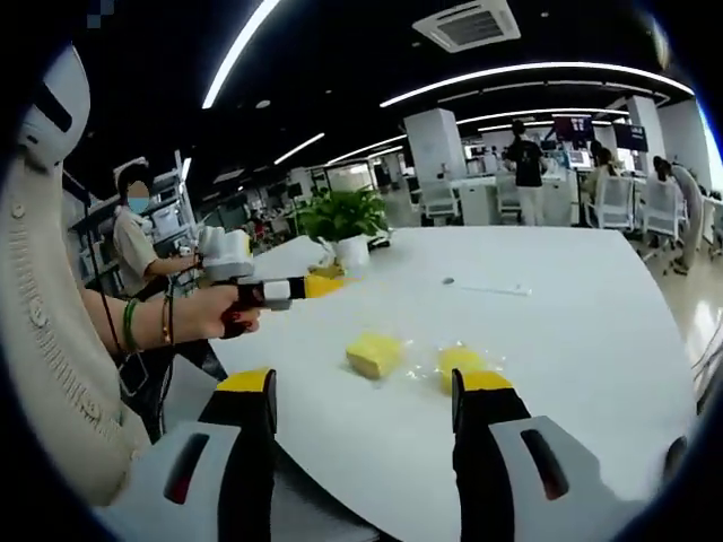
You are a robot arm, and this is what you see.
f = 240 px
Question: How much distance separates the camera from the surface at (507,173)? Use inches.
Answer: Looks like 100.7 in.

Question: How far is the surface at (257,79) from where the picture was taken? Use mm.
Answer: It's roughly 2097 mm from the lens.

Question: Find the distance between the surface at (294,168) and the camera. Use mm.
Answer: The camera is 5863 mm from the surface at (294,168).

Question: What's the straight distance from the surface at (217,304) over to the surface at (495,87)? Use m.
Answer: About 5.913 m, straight-line.

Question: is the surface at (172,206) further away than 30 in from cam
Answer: Yes.

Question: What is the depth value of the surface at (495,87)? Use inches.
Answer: 136.2 in.

